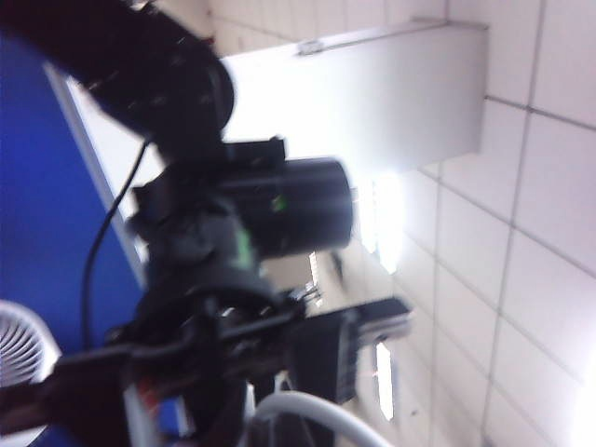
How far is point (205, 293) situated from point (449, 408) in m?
3.177

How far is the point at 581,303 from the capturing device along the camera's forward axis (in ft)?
5.565

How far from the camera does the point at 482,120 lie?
1944 millimetres

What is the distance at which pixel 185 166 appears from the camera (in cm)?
25.3

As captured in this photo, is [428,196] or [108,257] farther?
[428,196]

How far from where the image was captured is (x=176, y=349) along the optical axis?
6.99 inches

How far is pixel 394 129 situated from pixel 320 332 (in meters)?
1.823

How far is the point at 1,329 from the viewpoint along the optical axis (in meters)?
0.565

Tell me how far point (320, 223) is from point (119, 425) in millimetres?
159

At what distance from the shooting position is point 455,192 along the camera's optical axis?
7.368ft

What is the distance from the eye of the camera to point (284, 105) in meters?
1.717

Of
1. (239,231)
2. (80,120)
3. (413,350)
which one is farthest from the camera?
(413,350)

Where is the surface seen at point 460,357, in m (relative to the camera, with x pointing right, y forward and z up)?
(0.970, 2.625, -0.833)

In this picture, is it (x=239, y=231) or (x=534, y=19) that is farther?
(x=534, y=19)

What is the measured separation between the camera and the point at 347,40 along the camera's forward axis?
5.670 feet

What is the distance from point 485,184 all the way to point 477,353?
1042 millimetres

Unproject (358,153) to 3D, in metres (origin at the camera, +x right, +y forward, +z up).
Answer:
(0.249, 1.894, 0.309)

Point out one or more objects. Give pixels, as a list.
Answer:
- cable (307, 410)
